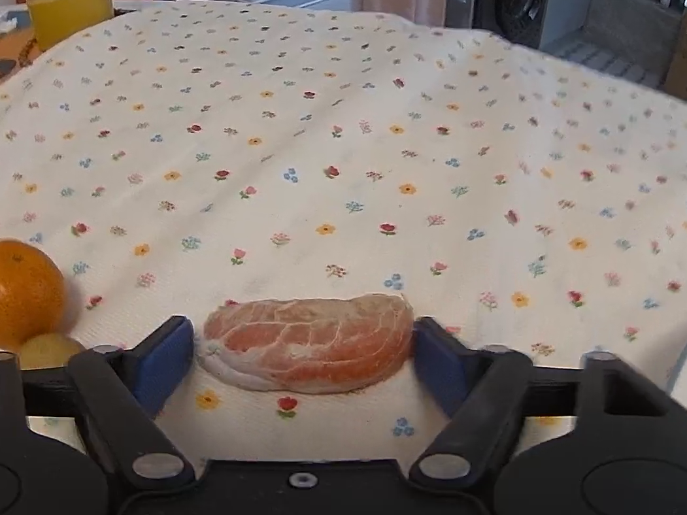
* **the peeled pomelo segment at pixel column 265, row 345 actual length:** 6.3 cm
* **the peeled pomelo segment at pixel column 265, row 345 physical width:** 2.7 cm
